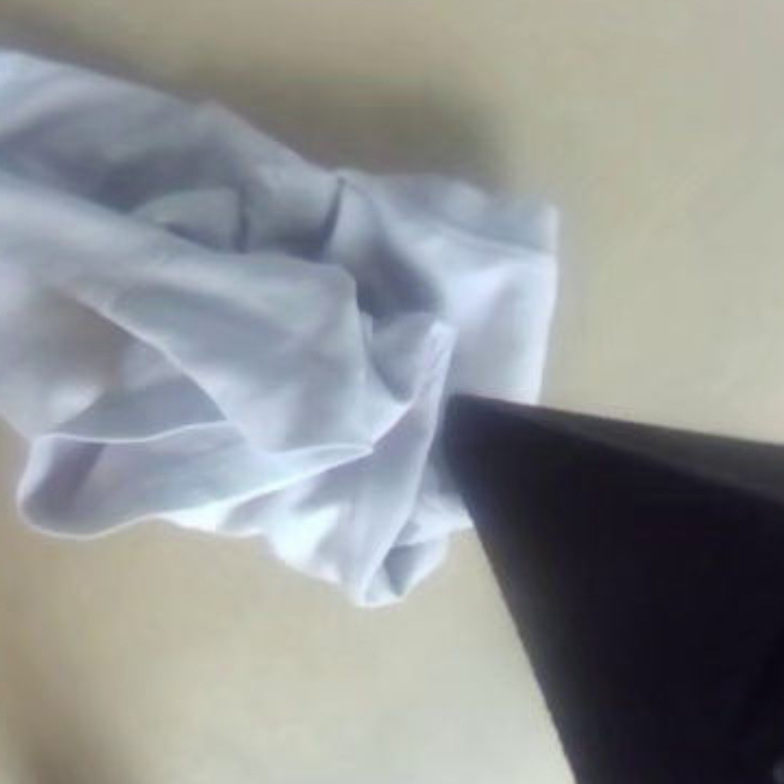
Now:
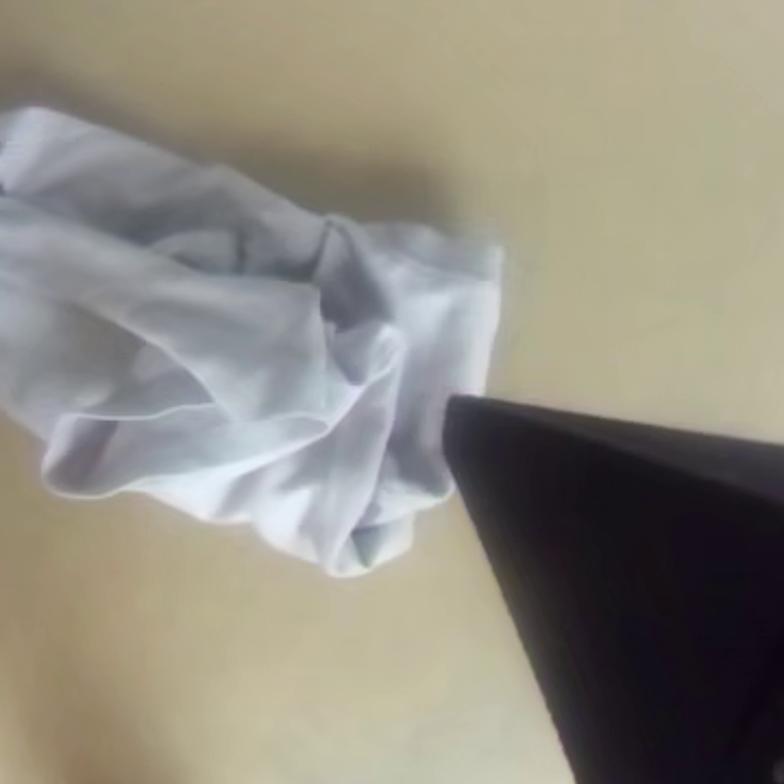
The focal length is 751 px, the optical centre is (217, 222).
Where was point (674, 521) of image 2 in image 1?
on the gripper
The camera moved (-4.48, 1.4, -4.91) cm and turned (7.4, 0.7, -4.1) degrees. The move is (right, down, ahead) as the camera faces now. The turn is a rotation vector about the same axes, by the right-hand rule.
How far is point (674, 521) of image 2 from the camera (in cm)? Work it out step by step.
Same point in image 1: it moves with the camera, so can't triangulate
Depth ≈ 5.6 cm
